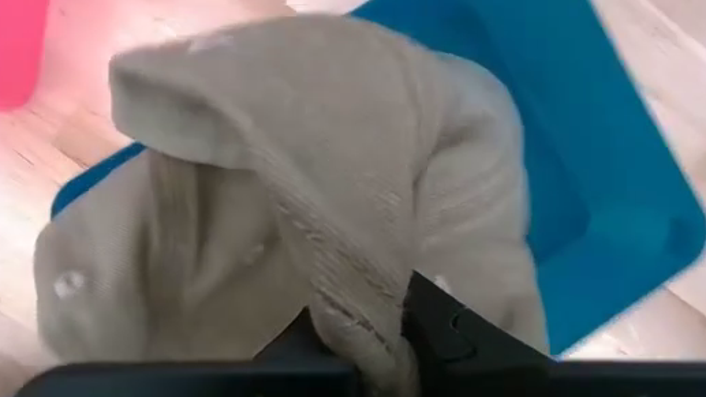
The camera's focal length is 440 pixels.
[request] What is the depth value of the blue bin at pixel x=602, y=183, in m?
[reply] ~0.257 m
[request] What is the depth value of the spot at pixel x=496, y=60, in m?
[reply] ~0.268 m
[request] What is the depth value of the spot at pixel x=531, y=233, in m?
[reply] ~0.277 m
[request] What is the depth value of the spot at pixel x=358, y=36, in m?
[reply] ~0.107 m
